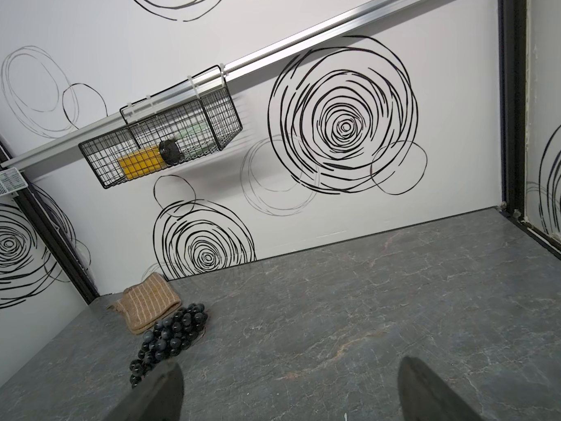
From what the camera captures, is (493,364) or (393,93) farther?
(393,93)

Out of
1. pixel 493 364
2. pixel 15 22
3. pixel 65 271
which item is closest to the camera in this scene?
pixel 493 364

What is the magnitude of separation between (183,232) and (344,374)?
23.27 inches

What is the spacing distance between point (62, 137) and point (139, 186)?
7.82 inches

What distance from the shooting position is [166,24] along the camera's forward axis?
1.968ft

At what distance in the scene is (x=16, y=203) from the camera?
2.640 ft

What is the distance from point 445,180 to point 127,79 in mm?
766

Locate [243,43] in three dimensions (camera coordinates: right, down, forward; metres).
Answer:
(-0.077, -0.329, 0.584)

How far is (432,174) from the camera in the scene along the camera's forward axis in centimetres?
60.7

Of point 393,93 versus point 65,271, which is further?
point 65,271

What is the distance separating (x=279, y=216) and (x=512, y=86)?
1.778 feet

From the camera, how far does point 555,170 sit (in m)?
0.46

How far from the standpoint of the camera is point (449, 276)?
446 mm

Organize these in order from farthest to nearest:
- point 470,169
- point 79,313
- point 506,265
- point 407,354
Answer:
point 79,313
point 470,169
point 506,265
point 407,354

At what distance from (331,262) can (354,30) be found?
0.45 m

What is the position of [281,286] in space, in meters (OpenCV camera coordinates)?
(0.003, 0.154, 0.590)

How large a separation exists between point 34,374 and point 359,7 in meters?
0.98

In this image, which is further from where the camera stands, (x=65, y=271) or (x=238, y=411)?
(x=65, y=271)

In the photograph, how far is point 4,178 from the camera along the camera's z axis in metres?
0.73

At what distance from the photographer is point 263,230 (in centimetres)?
74.6

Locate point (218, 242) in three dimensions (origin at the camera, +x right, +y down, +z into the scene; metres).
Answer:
(-0.175, 0.085, 0.789)

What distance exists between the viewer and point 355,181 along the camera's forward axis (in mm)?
649

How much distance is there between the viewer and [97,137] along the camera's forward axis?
541 mm
